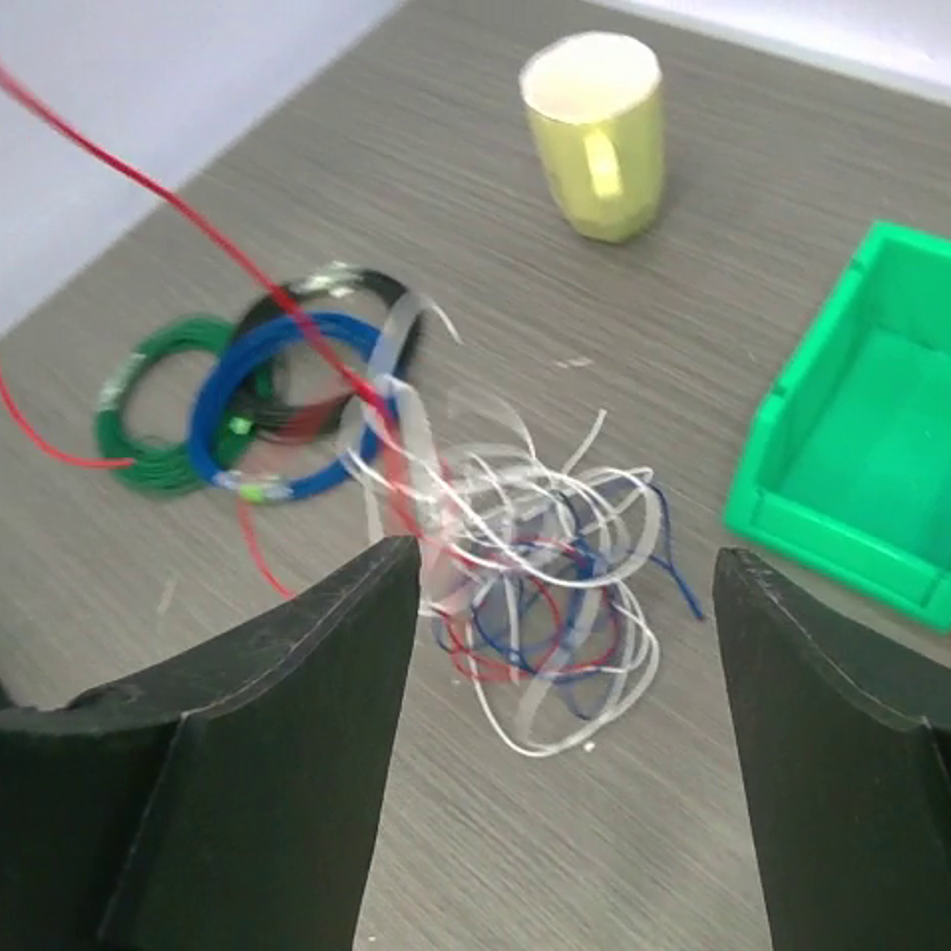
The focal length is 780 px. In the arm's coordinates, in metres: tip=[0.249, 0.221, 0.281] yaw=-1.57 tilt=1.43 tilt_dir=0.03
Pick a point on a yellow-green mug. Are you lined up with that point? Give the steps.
Yellow-green mug: at (589, 86)
Going straight down, the gripper lands at: (673, 798)
Error right in the picture ≈ -0.022 m
Error up in the picture ≈ 0.402 m
Picture right, in the arm's axes = (cos(yaw), sin(yaw)) = (cos(-1.57), sin(-1.57)) = (0.001, -1.000)
Picture up, in the arm's axes = (-sin(yaw), cos(yaw)) = (1.000, 0.001)
Move = error right · picture right + error up · picture up = -0.022 · (0.001, -1.000) + 0.402 · (1.000, 0.001) = (0.402, 0.022) m
New position = tip + move = (0.249, 0.221) + (0.402, 0.022) = (0.651, 0.243) m
Length of the move = √(0.402² + 0.022²) = 0.403 m
Lined up (within 0.02 m)? 0.403 ≥ 0.02, so no
